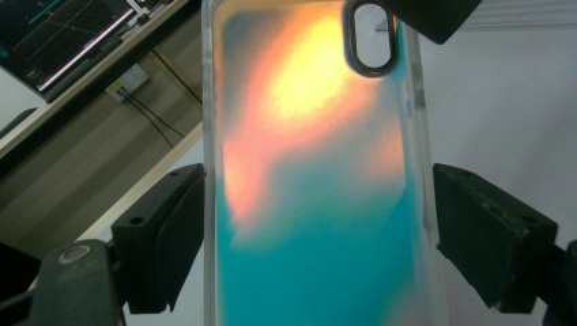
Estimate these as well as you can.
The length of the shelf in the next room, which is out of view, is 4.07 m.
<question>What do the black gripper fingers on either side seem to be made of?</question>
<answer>Black plastic or rubber</answer>
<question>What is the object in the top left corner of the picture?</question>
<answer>It is a dark screen with lines displayed on it.</answer>
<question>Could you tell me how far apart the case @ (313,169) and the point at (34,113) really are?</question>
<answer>1.625m</answer>
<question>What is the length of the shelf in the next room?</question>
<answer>The shelf in the next room is 4.07 m long.</answer>
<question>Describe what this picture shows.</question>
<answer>A shiny, multicoloured phone case is held up between black gripper fingers, with a pale surface behind it and a screen in the top left corner.</answer>
